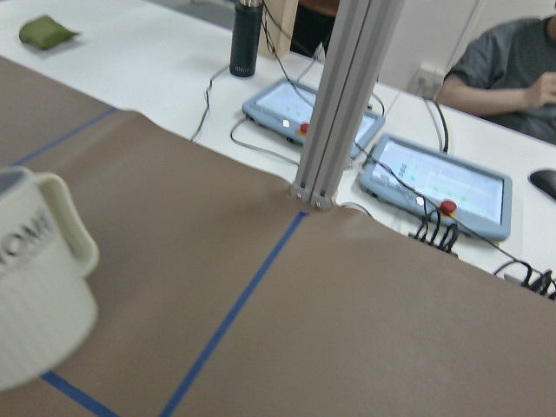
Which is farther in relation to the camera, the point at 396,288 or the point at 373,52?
the point at 396,288

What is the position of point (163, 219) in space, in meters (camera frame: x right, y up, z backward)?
(-0.159, -0.017, -0.555)

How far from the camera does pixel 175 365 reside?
0.42m

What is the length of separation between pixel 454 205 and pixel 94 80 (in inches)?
33.99

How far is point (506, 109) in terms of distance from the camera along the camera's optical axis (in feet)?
3.90

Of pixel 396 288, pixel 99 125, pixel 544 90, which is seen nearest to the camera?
pixel 396 288

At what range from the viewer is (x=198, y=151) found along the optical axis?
0.67 metres

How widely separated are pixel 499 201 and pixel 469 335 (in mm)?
425

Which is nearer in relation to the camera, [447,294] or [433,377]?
[433,377]

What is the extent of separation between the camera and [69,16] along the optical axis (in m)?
1.21

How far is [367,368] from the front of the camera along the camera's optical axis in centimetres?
44.6

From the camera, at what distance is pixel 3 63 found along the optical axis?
77.5 cm

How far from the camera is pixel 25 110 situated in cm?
68.0

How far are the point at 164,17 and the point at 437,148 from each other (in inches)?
37.63

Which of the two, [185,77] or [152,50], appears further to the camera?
[152,50]

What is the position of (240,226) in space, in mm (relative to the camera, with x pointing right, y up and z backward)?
(-55, -27, -566)

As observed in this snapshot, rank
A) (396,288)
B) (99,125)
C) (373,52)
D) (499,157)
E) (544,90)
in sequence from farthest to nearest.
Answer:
1. (544,90)
2. (499,157)
3. (99,125)
4. (396,288)
5. (373,52)

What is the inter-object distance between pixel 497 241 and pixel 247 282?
0.54m

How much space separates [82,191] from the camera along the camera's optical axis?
1.865 feet

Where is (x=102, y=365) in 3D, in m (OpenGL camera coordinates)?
(-0.179, -0.160, -0.406)

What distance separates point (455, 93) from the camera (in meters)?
1.24

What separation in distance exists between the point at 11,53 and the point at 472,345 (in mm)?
1180

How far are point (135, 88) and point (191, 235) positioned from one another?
0.59 meters
